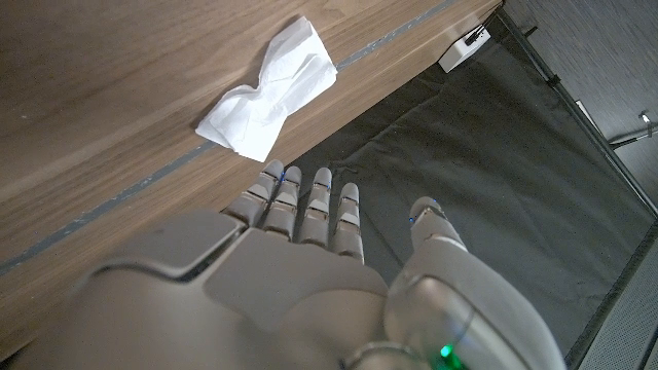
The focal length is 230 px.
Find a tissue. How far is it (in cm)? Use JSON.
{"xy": [269, 91], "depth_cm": 22.4}
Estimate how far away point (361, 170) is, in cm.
57.5
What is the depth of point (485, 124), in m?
0.670
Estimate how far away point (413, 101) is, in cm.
64.7
